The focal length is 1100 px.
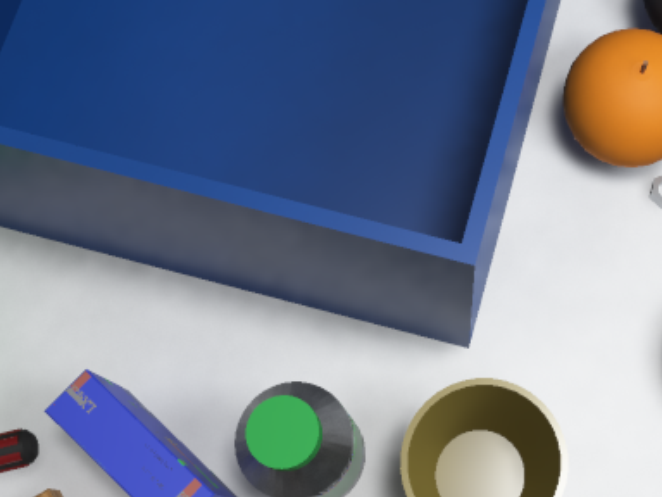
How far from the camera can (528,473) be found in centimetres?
53.6

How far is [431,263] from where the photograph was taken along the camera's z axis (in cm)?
42.3

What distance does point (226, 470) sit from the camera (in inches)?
22.34

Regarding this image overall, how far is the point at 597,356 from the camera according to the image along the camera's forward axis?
0.56 metres

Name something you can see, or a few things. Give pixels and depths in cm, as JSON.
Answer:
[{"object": "bottle", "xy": [299, 446], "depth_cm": 45.8}, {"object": "cup", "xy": [483, 463], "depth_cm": 55.0}]

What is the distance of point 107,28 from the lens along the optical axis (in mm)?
638

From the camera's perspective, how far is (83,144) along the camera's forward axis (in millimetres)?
621

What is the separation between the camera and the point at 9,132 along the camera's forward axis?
442 mm
